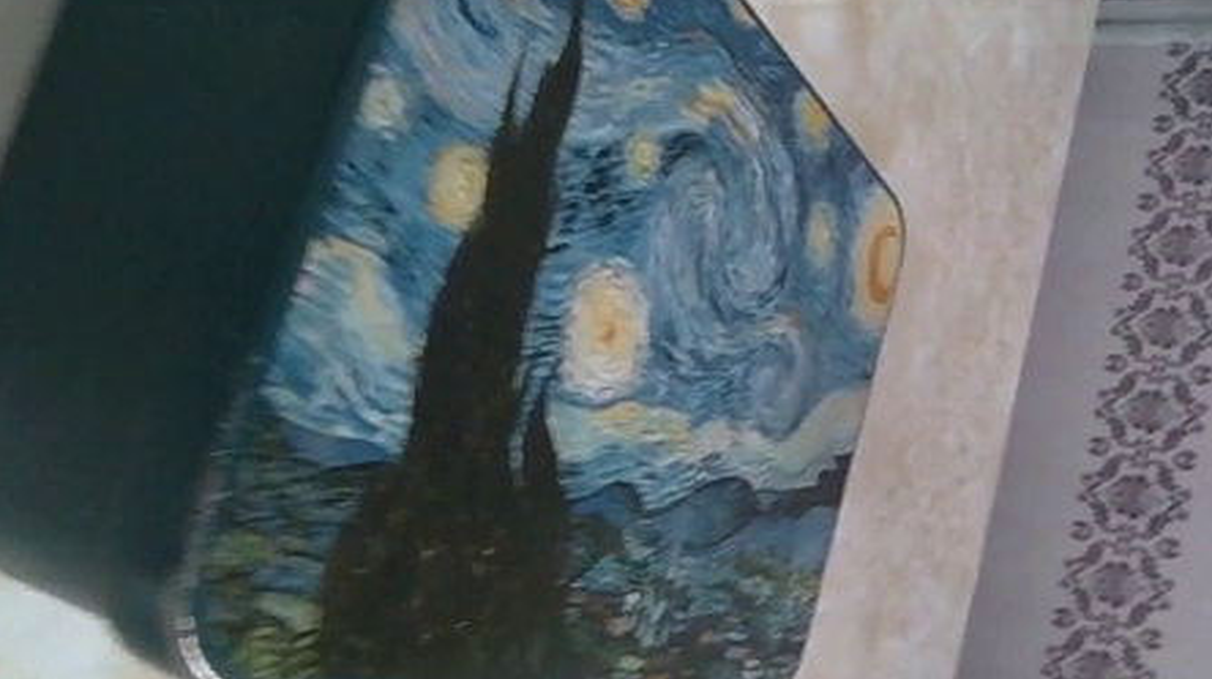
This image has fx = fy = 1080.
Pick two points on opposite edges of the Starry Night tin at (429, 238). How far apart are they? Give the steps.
True size ≈ 17.9 cm
Edges: (34, 87), (863, 404)
Size in pixels = √((863 − 34)² + (404 − 87)²) = 888 px
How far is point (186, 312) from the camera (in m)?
0.125
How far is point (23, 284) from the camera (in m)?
0.146
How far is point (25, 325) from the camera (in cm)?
14.3
